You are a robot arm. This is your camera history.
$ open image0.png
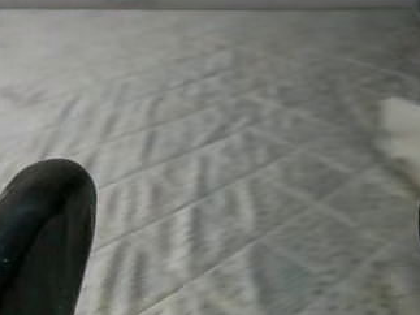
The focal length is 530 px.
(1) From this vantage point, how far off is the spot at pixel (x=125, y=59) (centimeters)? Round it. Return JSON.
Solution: {"estimate_cm": 104}
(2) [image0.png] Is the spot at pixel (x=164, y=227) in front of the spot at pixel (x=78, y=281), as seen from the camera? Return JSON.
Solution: {"estimate": false}
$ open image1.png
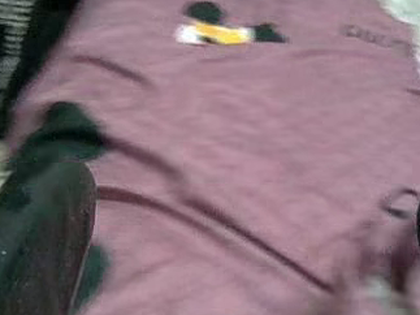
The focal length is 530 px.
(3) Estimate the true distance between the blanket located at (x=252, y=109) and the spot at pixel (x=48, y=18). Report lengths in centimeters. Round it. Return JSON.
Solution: {"estimate_cm": 60}
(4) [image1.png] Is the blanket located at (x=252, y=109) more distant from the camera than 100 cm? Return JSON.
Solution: {"estimate": false}
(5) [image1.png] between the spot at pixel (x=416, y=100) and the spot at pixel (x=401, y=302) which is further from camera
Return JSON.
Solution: {"estimate": "spot at pixel (x=416, y=100)"}
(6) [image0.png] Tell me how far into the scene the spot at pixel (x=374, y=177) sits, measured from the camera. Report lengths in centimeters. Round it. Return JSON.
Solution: {"estimate_cm": 68}
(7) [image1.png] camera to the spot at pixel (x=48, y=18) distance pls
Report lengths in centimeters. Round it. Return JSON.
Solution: {"estimate_cm": 95}
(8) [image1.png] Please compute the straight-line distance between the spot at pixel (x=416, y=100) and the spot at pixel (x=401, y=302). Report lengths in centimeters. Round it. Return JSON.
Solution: {"estimate_cm": 41}
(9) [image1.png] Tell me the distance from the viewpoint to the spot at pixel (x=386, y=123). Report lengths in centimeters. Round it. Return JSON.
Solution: {"estimate_cm": 54}
